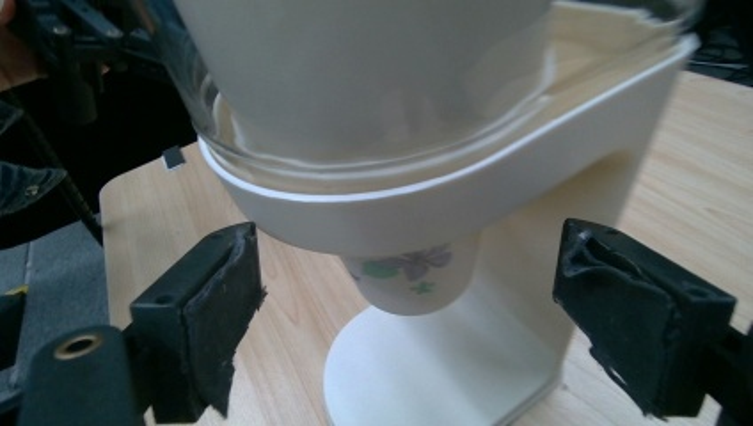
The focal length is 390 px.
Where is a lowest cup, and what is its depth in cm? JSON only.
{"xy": [409, 281], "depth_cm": 12.8}
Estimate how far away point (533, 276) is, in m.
0.172
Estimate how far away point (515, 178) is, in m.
0.078
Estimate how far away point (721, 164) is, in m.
0.310
